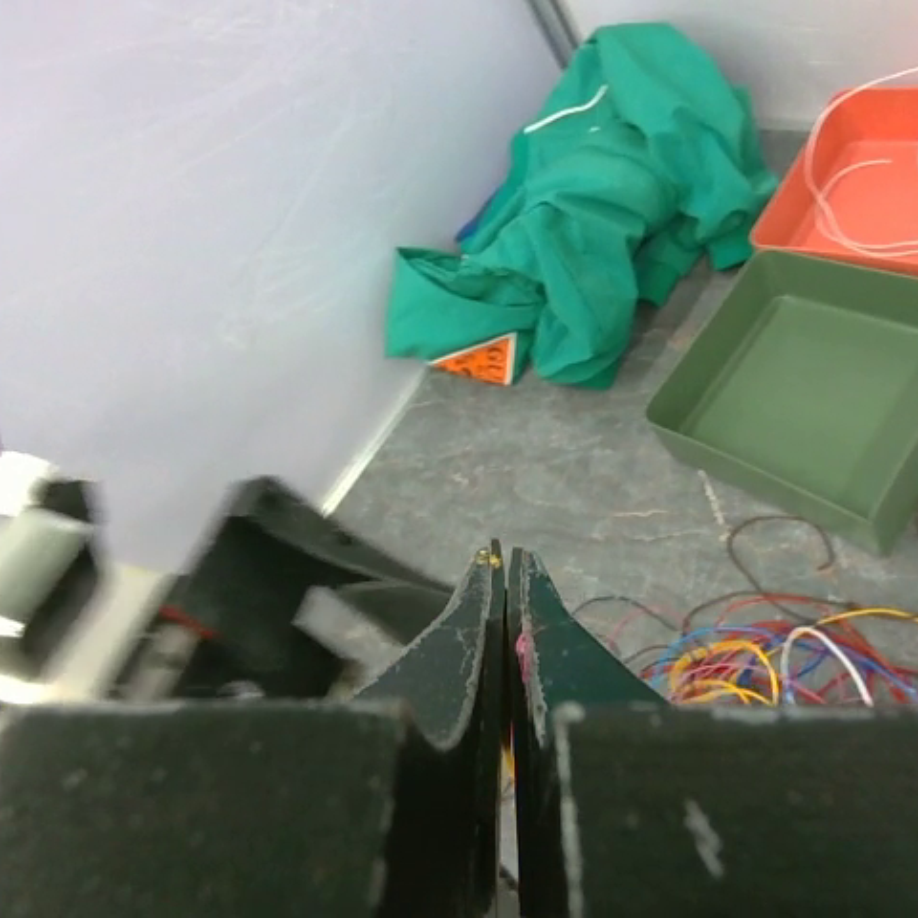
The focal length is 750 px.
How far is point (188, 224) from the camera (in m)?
0.69
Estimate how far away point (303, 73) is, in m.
0.71
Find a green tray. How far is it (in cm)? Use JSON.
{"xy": [817, 391], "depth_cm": 58.9}
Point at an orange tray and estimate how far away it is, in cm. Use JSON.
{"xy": [880, 201], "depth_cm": 64.4}
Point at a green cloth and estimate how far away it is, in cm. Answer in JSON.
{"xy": [647, 180], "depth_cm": 64.0}
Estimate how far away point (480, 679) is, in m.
0.08
